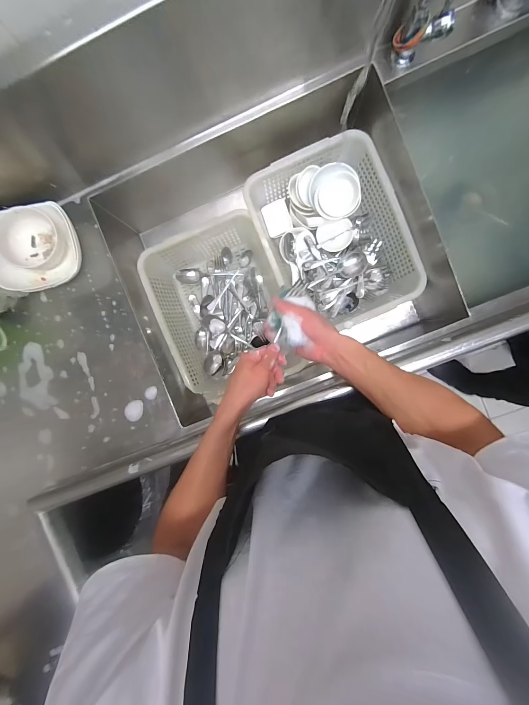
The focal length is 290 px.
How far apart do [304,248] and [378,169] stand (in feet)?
0.744

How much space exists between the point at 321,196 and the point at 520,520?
2.172 ft

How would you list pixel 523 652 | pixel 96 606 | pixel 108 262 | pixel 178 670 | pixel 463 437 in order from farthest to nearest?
pixel 108 262 > pixel 463 437 > pixel 96 606 > pixel 178 670 > pixel 523 652

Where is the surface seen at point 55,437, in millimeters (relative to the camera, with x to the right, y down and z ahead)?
(-446, 182, 616)

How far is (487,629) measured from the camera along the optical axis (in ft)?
0.463

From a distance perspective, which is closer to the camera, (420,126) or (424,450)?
(424,450)

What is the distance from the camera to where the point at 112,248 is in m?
0.668

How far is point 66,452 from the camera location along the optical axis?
2.044 ft

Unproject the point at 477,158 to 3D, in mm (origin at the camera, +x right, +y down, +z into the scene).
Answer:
(583, -531, 790)

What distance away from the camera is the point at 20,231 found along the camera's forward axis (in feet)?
1.774

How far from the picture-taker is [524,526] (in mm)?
180

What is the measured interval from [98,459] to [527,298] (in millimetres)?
900

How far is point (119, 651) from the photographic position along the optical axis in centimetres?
21.9

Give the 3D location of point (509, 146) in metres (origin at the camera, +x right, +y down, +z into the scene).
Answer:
(0.612, -0.514, 0.719)

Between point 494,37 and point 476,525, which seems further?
point 494,37

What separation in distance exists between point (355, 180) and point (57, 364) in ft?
2.450

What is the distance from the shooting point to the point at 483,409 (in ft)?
4.490

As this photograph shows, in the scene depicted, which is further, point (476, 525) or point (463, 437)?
point (463, 437)

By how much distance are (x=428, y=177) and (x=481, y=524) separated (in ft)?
3.438

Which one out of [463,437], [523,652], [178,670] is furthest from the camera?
[463,437]

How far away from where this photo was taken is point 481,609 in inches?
5.83

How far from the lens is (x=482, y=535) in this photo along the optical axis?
180 mm

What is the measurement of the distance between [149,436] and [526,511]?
0.590 m
